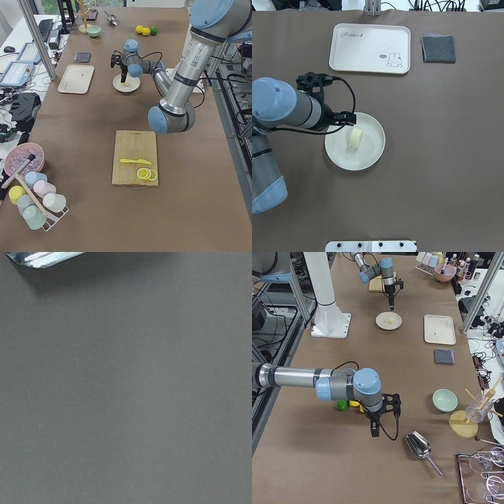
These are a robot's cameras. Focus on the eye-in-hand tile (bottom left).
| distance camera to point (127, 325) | 15.0 inches |
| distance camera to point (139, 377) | 15.0 inches |
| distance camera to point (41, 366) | 14.5 inches |
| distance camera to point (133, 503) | 15.0 inches |
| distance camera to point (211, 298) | 15.4 inches |
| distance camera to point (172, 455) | 15.2 inches |
